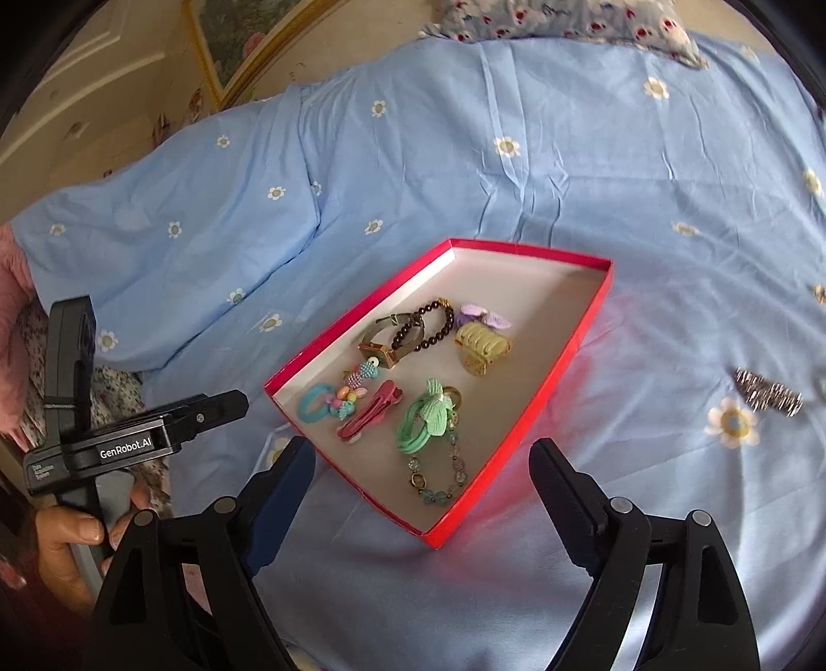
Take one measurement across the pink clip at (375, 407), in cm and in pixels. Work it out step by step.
Real size ≈ 5.7 cm
Edges: (342, 441), (397, 386)
Size in pixels = √((397 - 342)² + (441 - 386)²) = 78 px
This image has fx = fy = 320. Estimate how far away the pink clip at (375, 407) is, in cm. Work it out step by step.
Distance = focal length × real size / size in pixels = 320 × 5.7 / 78 = 23.4 cm
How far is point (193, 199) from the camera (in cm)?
60.0
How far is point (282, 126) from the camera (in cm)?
70.7
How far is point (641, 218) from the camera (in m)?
0.336
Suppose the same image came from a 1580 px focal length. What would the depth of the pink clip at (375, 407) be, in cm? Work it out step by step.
Distance = focal length × real size / size in pixels = 1580 × 5.7 / 78 = 115.5 cm
